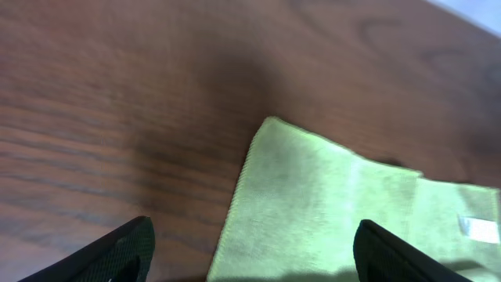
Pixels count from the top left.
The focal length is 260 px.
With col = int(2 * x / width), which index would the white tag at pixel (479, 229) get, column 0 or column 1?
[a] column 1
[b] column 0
a

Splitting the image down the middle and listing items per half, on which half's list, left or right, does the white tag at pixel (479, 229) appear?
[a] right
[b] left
a

